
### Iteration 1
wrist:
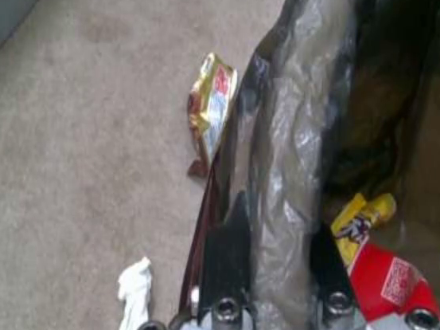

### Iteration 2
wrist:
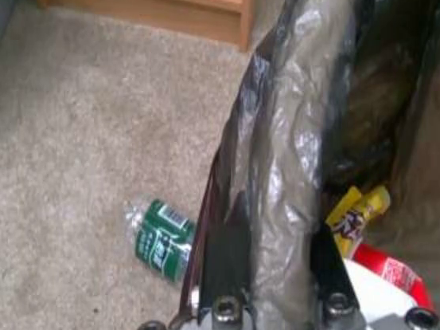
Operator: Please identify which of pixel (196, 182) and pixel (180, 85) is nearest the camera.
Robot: Pixel (196, 182).
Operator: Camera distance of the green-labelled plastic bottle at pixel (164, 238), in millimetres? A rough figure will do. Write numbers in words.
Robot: Four hundred forty-three millimetres.
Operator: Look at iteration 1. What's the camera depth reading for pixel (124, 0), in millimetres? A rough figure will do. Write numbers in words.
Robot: Eight hundred fourteen millimetres.
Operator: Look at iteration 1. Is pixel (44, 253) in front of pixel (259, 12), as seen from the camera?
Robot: Yes.
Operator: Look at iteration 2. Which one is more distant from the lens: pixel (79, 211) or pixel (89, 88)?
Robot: Pixel (89, 88).
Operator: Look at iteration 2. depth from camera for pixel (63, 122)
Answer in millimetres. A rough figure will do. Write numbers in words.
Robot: Five hundred eighty-four millimetres.
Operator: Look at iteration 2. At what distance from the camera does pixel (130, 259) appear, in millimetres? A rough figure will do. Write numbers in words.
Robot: Four hundred seventy millimetres.
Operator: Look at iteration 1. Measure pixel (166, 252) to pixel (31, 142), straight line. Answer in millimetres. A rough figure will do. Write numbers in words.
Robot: Two hundred fifty-one millimetres.
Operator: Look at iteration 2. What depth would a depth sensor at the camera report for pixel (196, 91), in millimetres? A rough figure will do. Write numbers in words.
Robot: Six hundred thirty-one millimetres.
